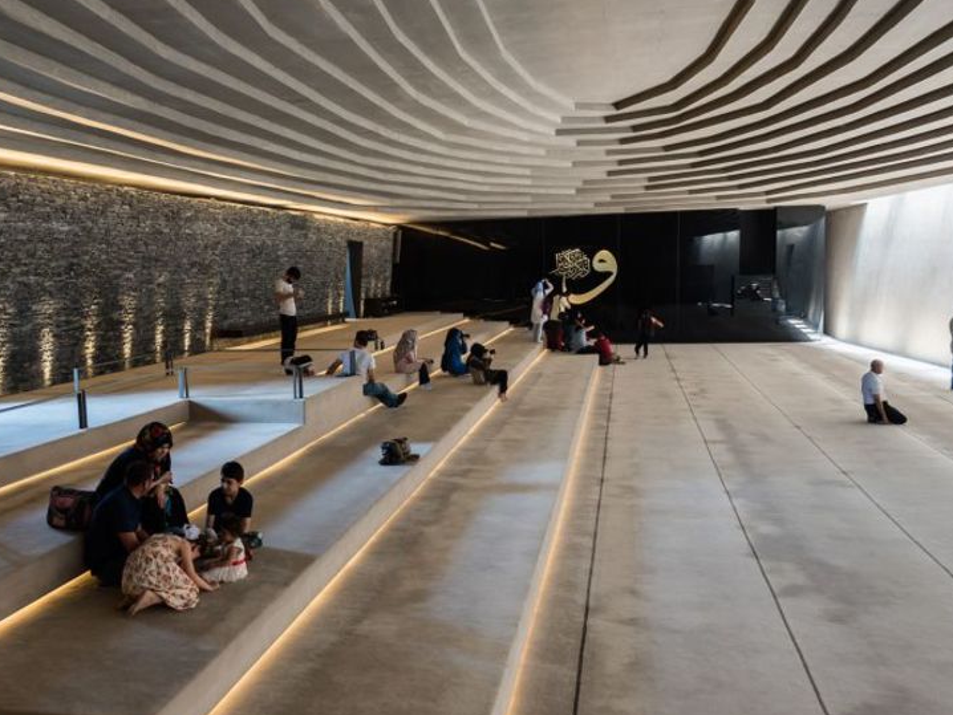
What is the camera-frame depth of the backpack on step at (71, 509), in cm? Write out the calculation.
Opposite edges: (47, 507), (93, 507)
Physical size parallel to the image plane ≈ 26.6 cm
Size in the image = 93 − 47 = 46 px
Focal length ≈ 980 px
Depth = focal length × physical size / size in the image = 980 × 26.6 / 46 = 566.7 cm
